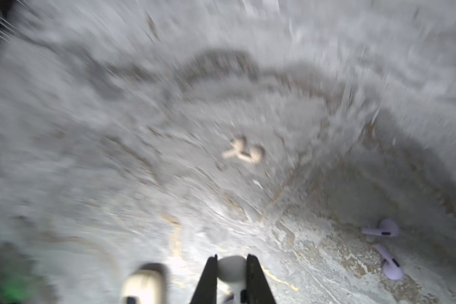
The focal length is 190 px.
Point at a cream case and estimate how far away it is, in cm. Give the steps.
Position in the image: (141, 295)
Endpoints: (120, 296), (164, 302)
Apparent span = √((164 - 120)² + (302 - 296)²) = 44 px
Physical span ≈ 4.8 cm
Depth = focal length × physical span / apparent span = 190 × 4.8 / 44 = 20.7 cm
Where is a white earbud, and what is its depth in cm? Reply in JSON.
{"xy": [231, 267], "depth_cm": 8.5}
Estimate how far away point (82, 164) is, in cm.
27.2
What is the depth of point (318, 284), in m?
0.20
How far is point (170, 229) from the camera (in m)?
0.23
